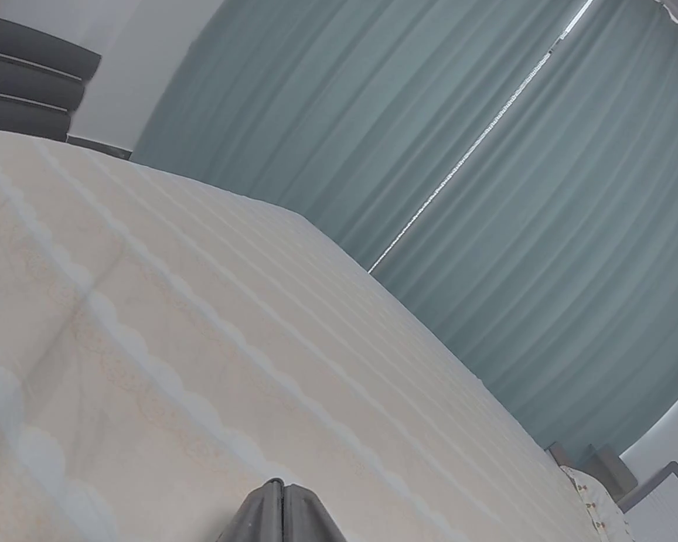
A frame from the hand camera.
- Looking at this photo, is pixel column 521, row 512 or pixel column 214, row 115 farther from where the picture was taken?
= pixel column 214, row 115
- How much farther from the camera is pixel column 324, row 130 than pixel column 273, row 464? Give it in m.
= 1.295
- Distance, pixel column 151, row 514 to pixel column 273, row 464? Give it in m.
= 0.073
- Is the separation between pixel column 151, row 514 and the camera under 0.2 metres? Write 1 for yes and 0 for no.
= 1
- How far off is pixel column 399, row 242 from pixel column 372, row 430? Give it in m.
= 1.198
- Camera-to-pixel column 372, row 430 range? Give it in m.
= 0.237
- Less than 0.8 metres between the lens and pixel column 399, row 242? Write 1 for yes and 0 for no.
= 0
